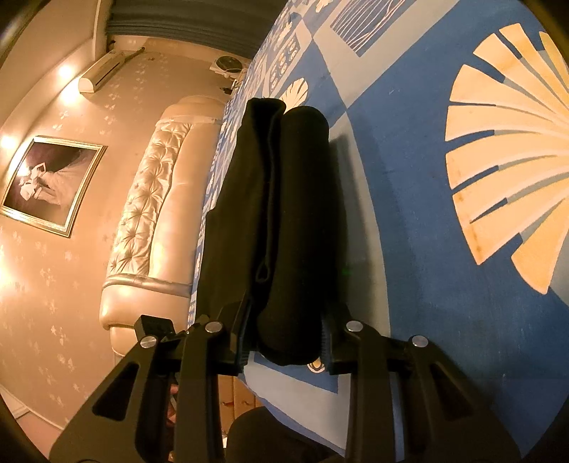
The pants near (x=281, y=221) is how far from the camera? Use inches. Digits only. 4.2
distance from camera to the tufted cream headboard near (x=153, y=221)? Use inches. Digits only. 44.2
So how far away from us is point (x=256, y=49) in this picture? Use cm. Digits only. 202.1
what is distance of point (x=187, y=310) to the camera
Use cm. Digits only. 99.9
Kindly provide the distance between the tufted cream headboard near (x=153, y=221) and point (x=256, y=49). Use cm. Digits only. 242.1
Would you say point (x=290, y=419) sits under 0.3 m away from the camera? yes
